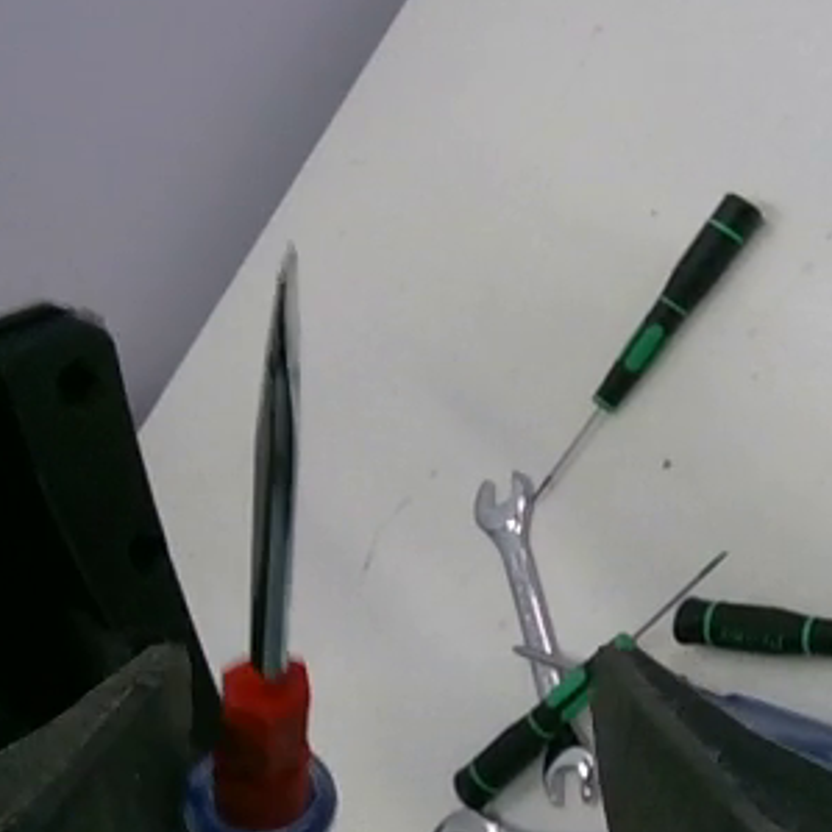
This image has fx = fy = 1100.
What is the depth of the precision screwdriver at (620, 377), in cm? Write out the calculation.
Physical span ≈ 14.4 cm
Edges: (535, 495), (748, 203)
Span in pixels = √((748 - 535)² + (495 - 203)²) = 361 px
Distance from the camera = focal length · physical span / span in pixels = 1100 · 14.4 / 361 = 43.9 cm
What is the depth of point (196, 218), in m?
0.729
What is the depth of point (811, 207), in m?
0.417
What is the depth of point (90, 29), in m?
0.641
